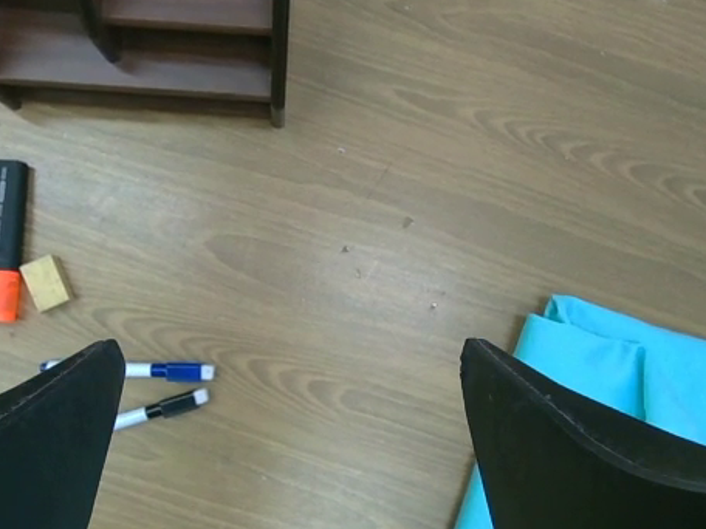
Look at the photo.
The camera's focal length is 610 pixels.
Q1. Nudging the tan cube seen at (42, 274) so it sits further from the image's vertical centre line means moving it which way, left or right?
A1. Left.

Q2. Before grasping, the arm should get the tan cube seen at (42, 274) into the image centre. Should the camera yaw left or right?
A2. Left.

